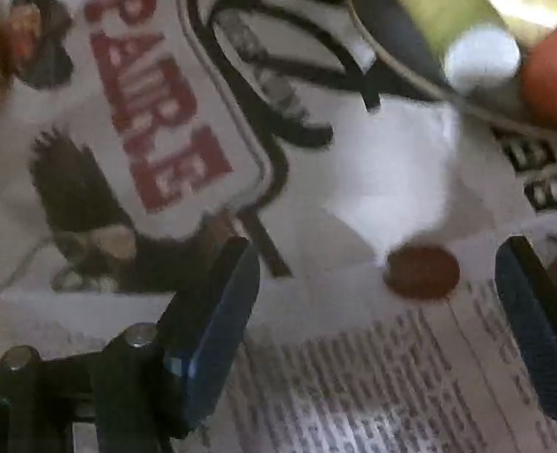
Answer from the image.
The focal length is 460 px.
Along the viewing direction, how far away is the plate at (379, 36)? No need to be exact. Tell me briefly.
About 7 inches from the camera.
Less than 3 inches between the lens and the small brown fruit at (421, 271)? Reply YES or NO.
NO
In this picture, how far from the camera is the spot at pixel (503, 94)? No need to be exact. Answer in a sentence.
It's roughly 7 inches from the lens.
